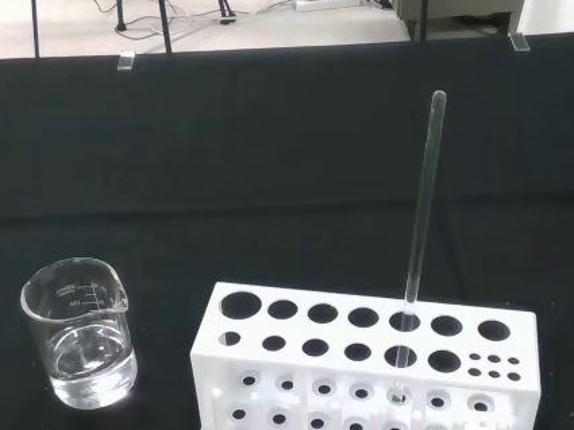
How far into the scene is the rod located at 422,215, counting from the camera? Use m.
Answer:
Roughly 0.522m from the viewpoint.
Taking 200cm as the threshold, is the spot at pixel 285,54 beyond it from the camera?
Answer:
no
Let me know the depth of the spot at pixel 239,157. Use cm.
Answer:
It's 88.6cm away.
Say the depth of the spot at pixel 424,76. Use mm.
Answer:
Estimated at 1004mm.
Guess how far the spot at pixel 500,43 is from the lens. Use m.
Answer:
Depth: 1.062m.
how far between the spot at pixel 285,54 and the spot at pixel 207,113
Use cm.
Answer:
About 16.3cm, straight-line.
